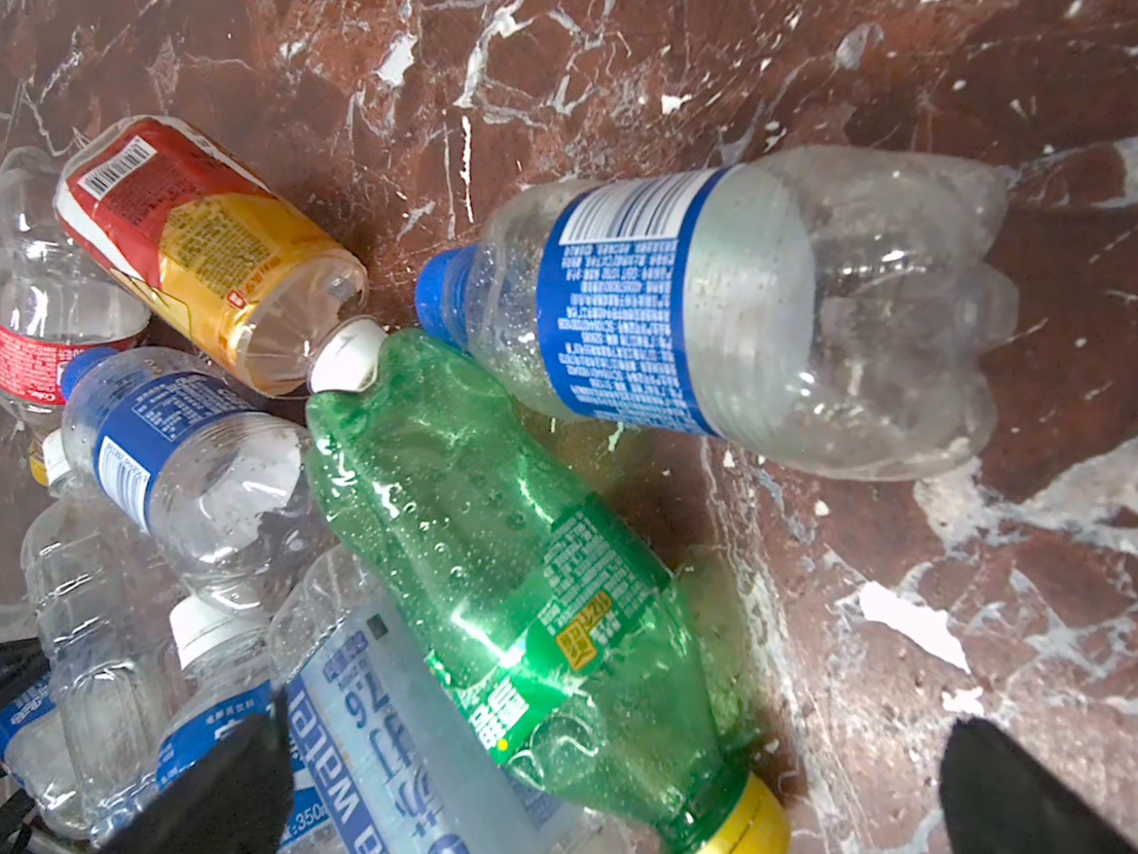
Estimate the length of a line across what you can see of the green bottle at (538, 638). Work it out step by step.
Physical size ~ 6.0 cm
Edges: (453, 701), (654, 555)
Apparent size = sqrt((654 - 453)**2 + (701 - 555)**2) = 248 px
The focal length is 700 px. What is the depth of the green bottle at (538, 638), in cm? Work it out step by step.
Distance = focal length * physical size / apparent size = 700 * 6.0 / 248 = 16.9 cm
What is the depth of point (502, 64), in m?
0.237
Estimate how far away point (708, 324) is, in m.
0.130
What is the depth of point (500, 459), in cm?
18.4
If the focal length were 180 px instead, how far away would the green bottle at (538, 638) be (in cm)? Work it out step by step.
Distance = focal length * physical size / apparent size = 180 * 6.0 / 248 = 4.4 cm
